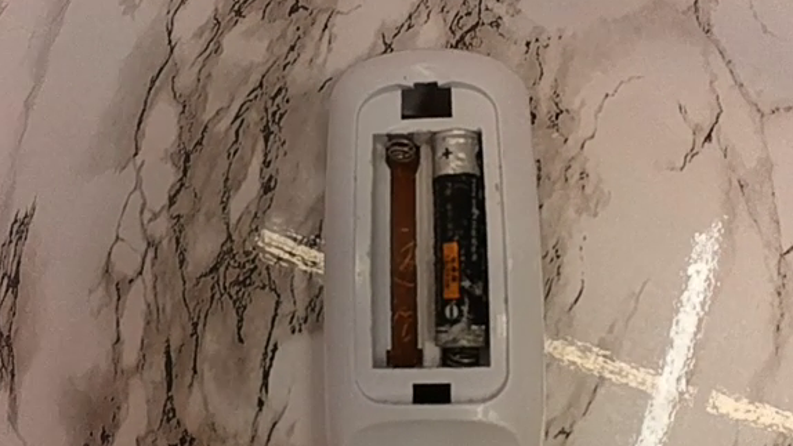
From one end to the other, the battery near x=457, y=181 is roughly 1.8 inches.
